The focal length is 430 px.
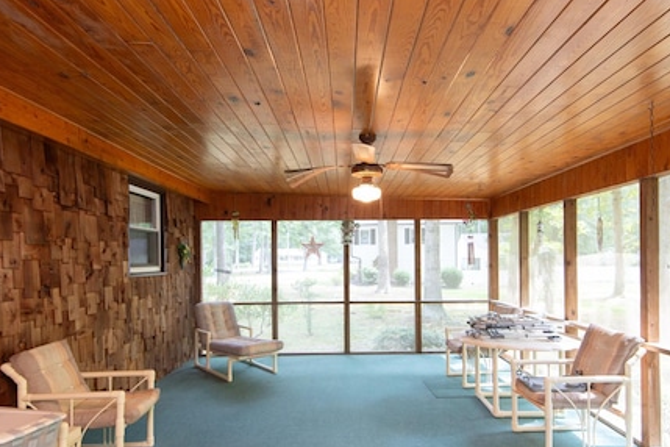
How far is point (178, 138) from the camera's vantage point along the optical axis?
358 centimetres

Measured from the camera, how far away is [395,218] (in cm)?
671

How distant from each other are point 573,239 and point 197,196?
15.4 feet

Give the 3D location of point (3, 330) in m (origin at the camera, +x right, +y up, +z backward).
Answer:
(-2.11, -0.69, -2.78)

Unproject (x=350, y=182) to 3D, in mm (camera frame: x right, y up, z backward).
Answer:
(207, 504, -5467)

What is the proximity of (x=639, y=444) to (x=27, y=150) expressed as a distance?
5023 mm

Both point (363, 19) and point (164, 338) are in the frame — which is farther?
point (164, 338)

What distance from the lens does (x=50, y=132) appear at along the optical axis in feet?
10.0

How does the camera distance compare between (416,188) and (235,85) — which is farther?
(416,188)

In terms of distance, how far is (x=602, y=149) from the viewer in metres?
3.70

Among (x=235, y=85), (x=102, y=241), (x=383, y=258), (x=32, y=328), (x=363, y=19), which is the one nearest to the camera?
(x=363, y=19)

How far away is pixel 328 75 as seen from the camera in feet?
7.51

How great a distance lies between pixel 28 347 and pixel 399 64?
303 cm

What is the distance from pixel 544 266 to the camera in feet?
16.8

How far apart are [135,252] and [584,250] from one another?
4779 millimetres

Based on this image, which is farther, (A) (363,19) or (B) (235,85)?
(B) (235,85)

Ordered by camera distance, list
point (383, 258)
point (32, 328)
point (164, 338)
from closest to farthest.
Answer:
point (32, 328)
point (164, 338)
point (383, 258)

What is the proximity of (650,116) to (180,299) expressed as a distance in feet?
17.9

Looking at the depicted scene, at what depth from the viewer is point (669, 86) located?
2.38 m

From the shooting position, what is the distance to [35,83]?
255 cm

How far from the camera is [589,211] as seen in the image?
4279 mm

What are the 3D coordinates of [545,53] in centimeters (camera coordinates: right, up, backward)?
(98, 78, -202)

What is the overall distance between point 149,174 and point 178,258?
1591 millimetres
